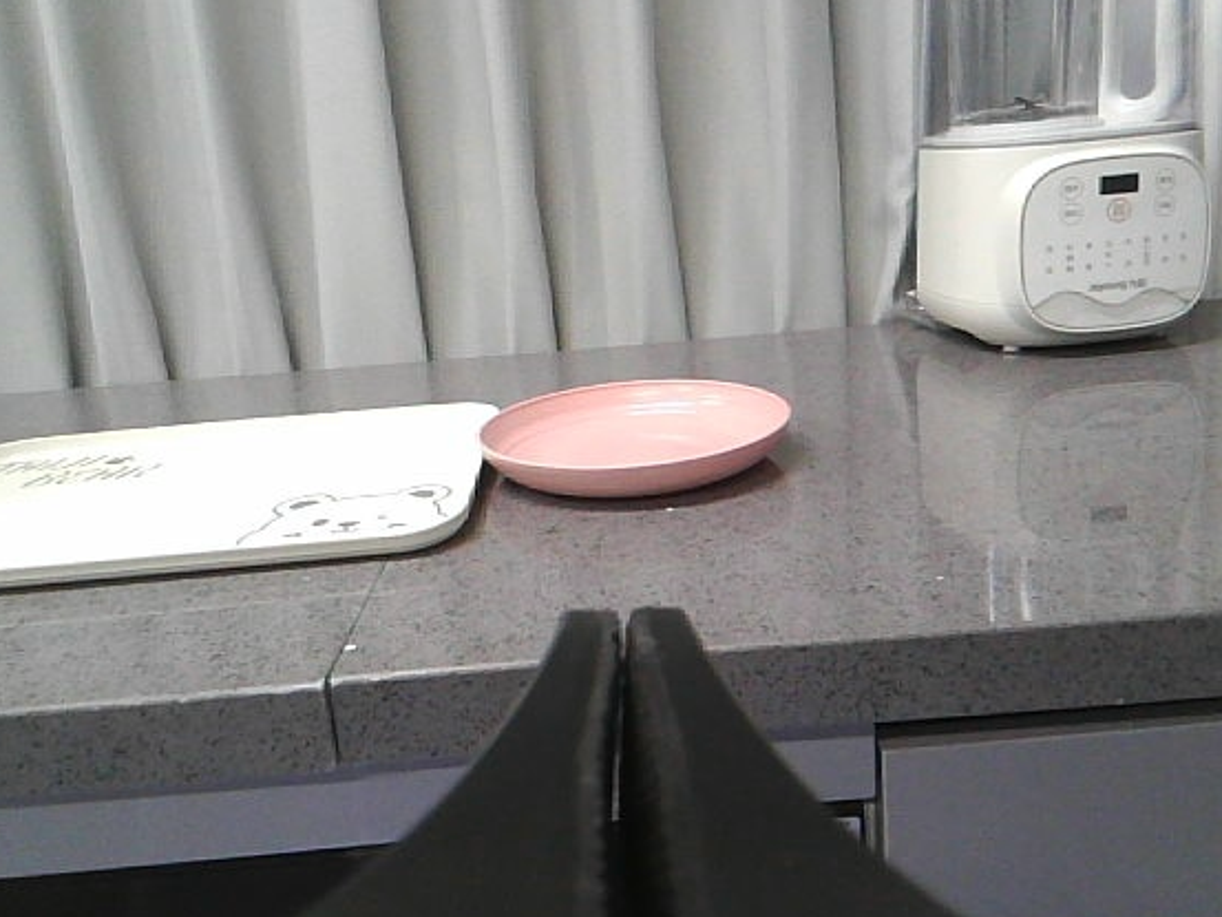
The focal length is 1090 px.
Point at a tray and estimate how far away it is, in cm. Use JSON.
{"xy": [164, 491], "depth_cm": 69.8}
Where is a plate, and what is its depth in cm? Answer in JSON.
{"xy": [637, 436], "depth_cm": 72.9}
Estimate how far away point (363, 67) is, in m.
0.986
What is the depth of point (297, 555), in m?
0.567
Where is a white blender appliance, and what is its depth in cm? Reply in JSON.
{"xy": [1057, 166], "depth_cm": 82.3}
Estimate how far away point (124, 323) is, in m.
1.054
